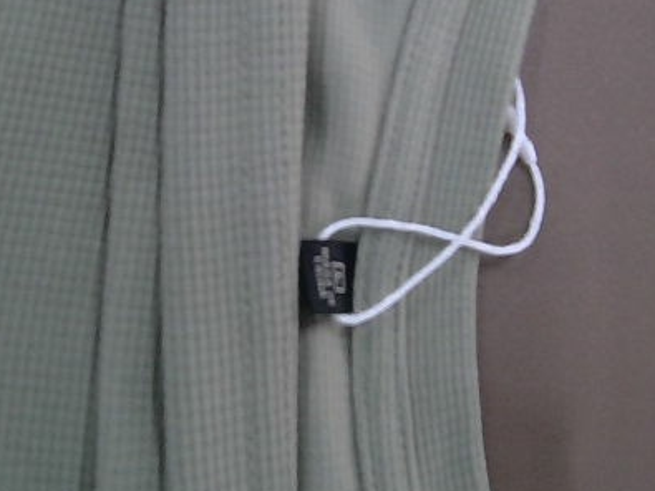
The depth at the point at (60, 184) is 13.8 centimeters.
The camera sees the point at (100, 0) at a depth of 14.2 centimeters.
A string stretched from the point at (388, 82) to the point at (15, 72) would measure 7.2 centimeters.
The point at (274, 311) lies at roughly 14.4 centimeters from the camera.
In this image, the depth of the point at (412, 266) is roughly 15.6 centimeters.
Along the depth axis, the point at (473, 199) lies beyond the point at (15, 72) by 2.3 centimeters.
